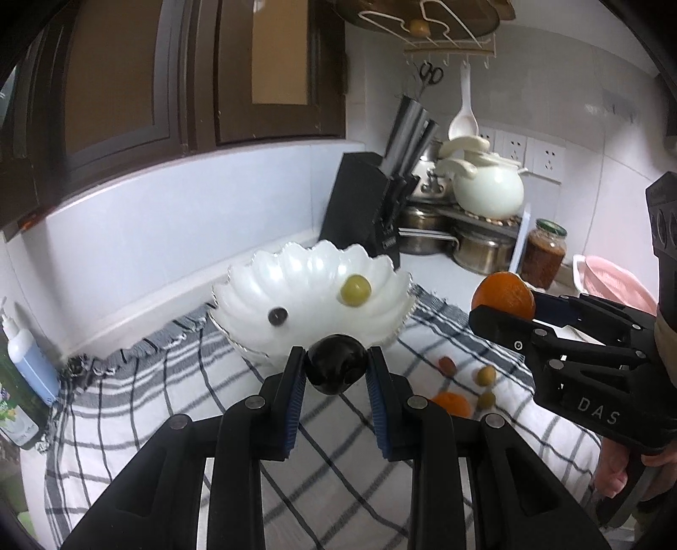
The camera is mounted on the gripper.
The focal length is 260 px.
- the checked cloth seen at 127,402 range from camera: 23.7 centimeters
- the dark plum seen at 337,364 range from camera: 10.6 centimeters
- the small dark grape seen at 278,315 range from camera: 36.4 centimeters
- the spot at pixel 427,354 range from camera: 33.0 centimeters
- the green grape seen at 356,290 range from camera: 38.9 centimeters
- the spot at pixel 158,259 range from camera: 34.4 centimeters
